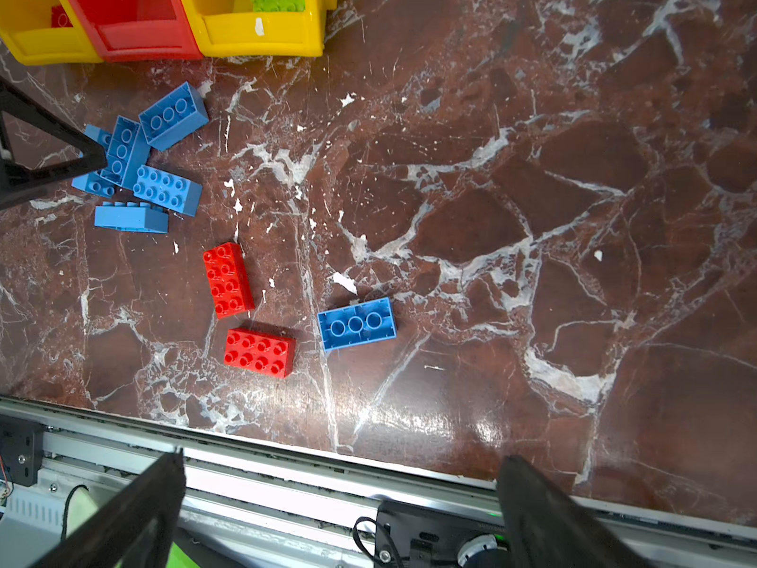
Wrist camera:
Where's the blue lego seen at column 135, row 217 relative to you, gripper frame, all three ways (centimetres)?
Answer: Roughly 20 centimeters to the left, 0 centimeters up and 25 centimeters forward.
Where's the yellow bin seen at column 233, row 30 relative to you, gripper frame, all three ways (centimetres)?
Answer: Roughly 9 centimeters to the left, 15 centimeters up and 29 centimeters forward.
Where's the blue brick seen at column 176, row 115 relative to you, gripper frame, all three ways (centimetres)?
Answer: Roughly 16 centimeters to the left, 9 centimeters up and 30 centimeters forward.
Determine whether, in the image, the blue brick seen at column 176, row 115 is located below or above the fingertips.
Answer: The blue brick seen at column 176, row 115 appears above the fingertips in the image.
